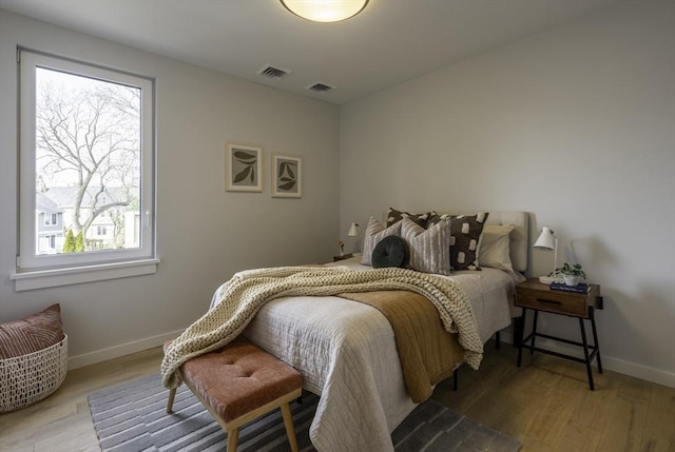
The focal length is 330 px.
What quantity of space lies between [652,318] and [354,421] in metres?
2.19

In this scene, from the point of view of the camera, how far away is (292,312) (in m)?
1.62

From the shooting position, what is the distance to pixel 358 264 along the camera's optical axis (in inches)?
111

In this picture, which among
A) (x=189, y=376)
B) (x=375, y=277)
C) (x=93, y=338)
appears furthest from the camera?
(x=93, y=338)

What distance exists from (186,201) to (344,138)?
2113mm

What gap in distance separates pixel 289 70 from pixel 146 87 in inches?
49.7

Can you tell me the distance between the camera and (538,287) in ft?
7.52

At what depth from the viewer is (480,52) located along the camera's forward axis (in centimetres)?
285

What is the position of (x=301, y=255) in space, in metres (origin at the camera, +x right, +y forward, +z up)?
(-0.43, 3.85, -0.35)

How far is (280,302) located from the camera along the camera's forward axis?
174 cm

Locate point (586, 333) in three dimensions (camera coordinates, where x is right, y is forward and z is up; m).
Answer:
(1.84, 2.39, -0.79)

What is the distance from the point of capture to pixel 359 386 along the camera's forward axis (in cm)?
132

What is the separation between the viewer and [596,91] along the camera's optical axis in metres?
2.31

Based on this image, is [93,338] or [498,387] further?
[93,338]

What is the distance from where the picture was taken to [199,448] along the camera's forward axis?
5.24ft

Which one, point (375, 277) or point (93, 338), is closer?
point (375, 277)

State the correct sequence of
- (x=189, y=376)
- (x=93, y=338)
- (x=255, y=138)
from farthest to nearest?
(x=255, y=138) → (x=93, y=338) → (x=189, y=376)

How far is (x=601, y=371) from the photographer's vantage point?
90.0 inches

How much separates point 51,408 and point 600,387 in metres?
3.41

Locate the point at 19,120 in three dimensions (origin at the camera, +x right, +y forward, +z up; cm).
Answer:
(-218, 223, 72)

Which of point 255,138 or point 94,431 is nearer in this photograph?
point 94,431

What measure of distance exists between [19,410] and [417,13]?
11.6 ft

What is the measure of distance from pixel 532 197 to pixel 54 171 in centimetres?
367
